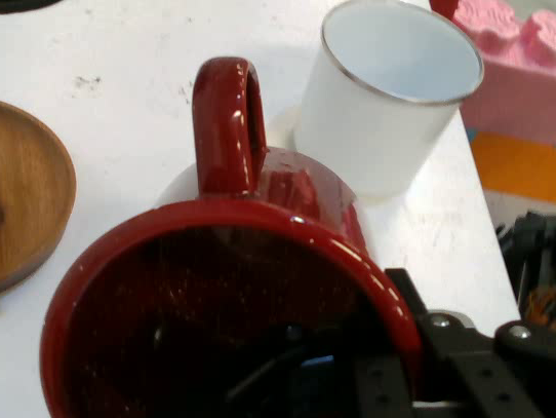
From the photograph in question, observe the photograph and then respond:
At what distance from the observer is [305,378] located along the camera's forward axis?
0.130 m

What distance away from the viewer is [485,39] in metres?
1.046

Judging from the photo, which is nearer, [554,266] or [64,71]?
[64,71]

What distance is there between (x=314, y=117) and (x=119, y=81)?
15.5cm

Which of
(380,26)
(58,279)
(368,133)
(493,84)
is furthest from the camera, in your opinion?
(493,84)

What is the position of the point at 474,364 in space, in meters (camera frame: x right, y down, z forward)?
(0.035, 0.028, 0.114)

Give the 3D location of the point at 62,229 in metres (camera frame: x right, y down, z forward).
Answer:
(-0.124, 0.012, 0.358)

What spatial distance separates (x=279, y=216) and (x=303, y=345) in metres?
0.029

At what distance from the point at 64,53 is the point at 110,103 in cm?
6.2

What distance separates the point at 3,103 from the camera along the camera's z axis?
409mm

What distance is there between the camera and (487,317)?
1.326 ft

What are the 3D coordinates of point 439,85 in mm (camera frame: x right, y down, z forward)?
(108, -83, 417)

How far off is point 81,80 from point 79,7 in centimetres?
9.0

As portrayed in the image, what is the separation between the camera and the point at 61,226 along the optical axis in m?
0.358

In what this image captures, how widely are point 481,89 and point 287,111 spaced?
712mm

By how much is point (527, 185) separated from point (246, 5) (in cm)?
90.3

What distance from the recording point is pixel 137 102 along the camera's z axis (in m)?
0.457

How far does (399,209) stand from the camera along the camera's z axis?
0.448 metres

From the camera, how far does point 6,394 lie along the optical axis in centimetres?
31.0

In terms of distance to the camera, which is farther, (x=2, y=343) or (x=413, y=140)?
(x=413, y=140)

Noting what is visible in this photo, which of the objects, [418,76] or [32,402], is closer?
[32,402]

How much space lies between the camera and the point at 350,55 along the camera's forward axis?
441 millimetres

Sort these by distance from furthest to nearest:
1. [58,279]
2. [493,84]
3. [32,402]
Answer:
[493,84] → [58,279] → [32,402]
